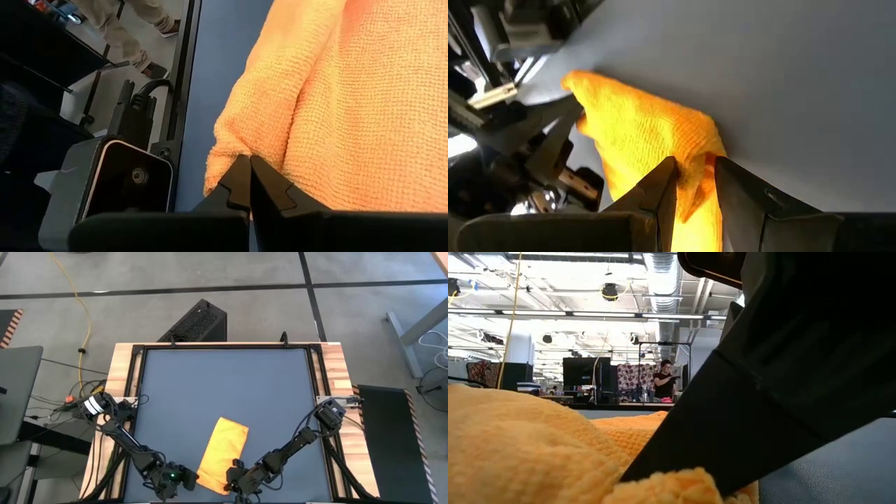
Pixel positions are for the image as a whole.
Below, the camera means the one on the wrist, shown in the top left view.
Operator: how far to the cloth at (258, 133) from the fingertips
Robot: Something like 1.7 centimeters.
